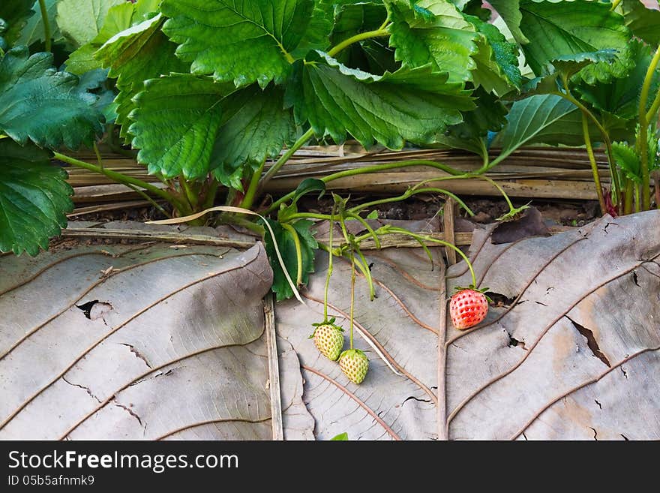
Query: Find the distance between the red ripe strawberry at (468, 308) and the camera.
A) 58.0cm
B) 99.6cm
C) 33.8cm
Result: A
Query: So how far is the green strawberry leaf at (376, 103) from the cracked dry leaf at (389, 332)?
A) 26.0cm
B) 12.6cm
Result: B
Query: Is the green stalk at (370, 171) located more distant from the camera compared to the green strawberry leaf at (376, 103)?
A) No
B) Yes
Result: B
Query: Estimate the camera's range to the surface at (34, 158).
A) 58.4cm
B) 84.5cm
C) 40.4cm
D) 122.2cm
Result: A
